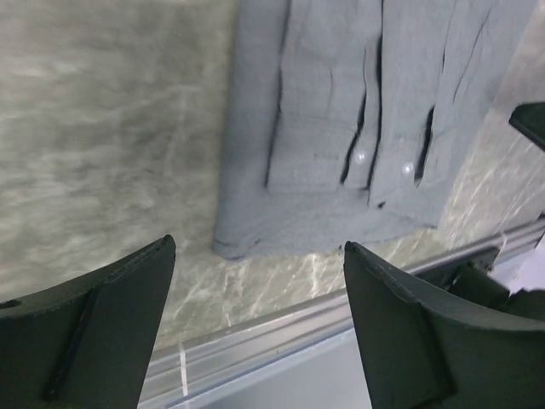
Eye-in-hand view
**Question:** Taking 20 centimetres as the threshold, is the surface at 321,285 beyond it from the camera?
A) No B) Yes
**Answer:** B)

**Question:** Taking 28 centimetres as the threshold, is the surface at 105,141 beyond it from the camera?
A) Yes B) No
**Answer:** B)

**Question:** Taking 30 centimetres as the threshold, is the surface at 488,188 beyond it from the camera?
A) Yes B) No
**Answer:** A)

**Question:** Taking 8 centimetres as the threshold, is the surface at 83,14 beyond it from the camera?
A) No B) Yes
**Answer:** B)

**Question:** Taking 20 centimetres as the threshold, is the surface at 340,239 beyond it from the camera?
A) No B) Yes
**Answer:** B)

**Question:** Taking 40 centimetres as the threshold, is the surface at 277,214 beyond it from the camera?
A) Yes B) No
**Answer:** B)

